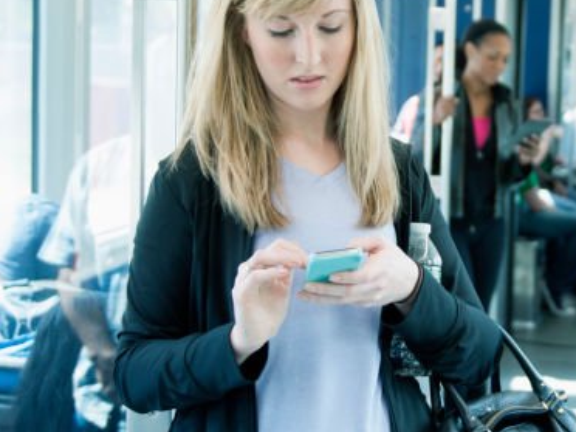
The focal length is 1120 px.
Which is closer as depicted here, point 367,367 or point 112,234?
point 367,367

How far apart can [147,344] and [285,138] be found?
332mm

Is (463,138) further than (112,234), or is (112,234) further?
(463,138)

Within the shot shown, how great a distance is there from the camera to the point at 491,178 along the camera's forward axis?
16.7ft

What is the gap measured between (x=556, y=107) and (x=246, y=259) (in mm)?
7444

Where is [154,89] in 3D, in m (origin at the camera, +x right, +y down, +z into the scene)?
(-0.55, -0.54, 4.83)

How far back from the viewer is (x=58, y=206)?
133 inches

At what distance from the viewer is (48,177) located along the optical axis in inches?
157

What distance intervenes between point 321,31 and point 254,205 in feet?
0.82

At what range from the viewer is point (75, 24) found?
397 cm

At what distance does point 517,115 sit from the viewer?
5506 millimetres

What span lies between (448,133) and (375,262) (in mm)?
3524

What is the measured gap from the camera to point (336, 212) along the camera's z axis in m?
1.55

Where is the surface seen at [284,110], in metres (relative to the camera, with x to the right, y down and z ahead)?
(0.00, -0.15, 1.59)

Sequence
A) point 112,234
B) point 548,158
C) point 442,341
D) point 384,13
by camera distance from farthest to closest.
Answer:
point 548,158
point 384,13
point 112,234
point 442,341

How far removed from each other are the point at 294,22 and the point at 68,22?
8.57ft

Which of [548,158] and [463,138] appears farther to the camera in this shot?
[548,158]

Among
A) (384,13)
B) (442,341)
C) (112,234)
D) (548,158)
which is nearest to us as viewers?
(442,341)

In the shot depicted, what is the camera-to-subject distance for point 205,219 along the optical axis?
1.54m

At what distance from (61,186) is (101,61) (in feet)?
1.57

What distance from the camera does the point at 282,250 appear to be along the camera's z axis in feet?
4.52

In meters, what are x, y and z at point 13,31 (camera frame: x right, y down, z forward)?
(-0.89, -0.61, 3.83)

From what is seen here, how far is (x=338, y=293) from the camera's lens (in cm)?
140
